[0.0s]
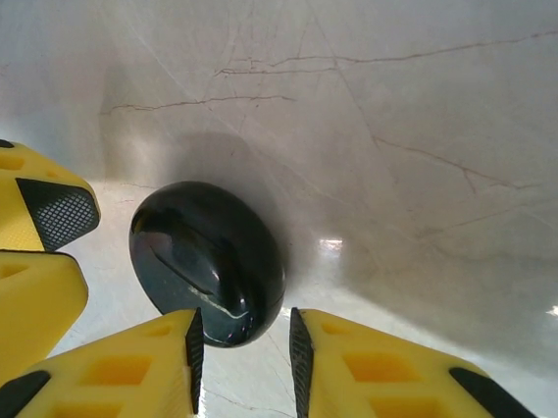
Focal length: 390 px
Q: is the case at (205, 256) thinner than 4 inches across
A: Yes
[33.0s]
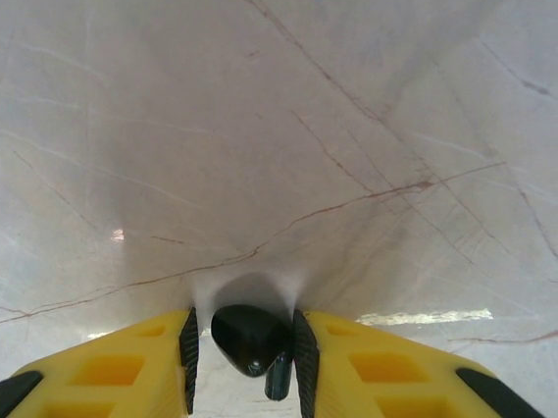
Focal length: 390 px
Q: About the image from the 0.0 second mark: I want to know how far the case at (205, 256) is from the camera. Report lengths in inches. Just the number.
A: 4
